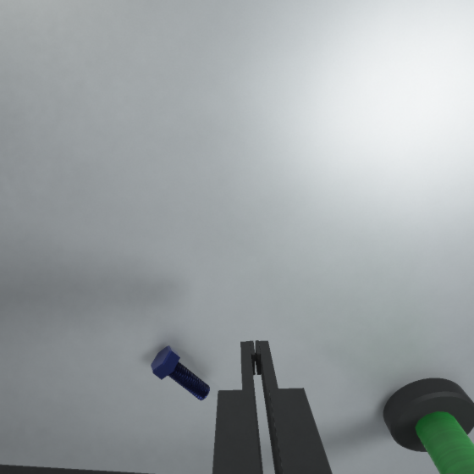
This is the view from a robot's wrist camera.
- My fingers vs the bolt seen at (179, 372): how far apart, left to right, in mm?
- 63mm to the left
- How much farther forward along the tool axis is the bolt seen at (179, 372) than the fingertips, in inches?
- 4in
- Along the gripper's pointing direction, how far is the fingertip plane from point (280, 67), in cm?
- 6cm
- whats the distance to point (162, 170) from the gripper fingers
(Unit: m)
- 0.15m
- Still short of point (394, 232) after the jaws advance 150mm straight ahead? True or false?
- false
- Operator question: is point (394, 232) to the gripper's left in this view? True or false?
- false
